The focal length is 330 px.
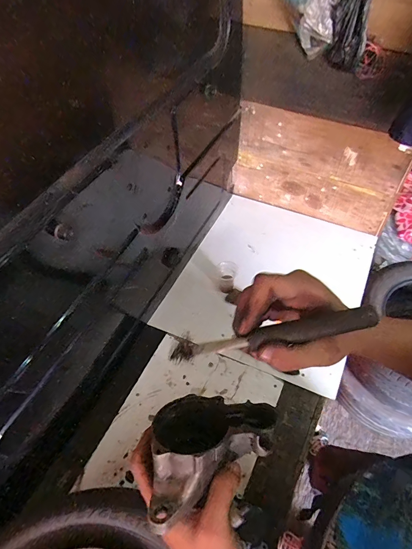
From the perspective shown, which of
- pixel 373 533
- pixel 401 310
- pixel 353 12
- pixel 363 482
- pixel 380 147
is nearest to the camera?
pixel 373 533

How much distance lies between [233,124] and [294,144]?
0.204m

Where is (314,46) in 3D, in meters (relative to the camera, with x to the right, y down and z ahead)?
(0.258, -0.532, 0.802)

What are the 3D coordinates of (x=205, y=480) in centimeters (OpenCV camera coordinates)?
(0.0, 17.9, 27.5)

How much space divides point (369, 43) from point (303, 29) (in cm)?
15.3

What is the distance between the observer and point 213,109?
1057 millimetres

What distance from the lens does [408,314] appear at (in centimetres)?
127.4

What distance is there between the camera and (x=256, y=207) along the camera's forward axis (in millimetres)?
1276

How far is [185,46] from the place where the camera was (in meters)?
0.956

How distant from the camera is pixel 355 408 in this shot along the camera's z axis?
127.1cm

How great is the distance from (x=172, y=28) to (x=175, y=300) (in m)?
0.752

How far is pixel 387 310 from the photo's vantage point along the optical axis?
128.7cm

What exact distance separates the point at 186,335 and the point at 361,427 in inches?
36.69

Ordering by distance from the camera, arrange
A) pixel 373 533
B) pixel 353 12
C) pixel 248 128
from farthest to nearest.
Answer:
pixel 248 128, pixel 353 12, pixel 373 533

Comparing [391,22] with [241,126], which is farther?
[241,126]

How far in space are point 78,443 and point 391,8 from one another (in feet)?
4.010

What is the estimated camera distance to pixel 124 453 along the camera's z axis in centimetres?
77.3

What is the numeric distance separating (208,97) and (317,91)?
0.316 meters

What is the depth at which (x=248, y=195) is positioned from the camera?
1260 mm

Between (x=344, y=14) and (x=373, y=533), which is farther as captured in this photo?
(x=344, y=14)

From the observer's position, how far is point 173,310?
1.020 metres

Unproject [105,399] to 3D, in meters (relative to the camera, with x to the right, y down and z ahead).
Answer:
(-0.263, 0.330, 0.869)
